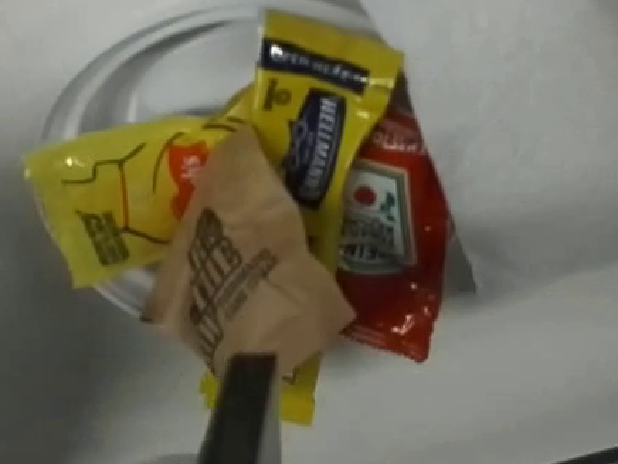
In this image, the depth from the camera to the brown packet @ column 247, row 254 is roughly 8.6 in.
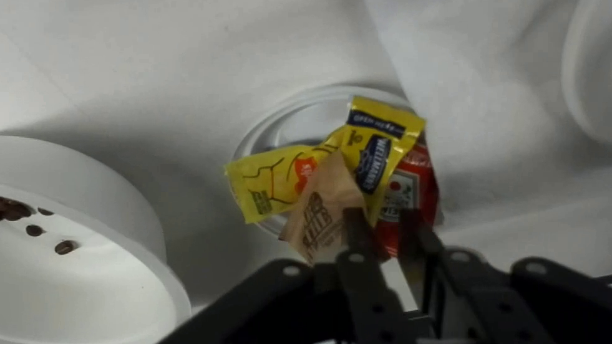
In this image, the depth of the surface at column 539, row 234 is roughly 9.7 in.
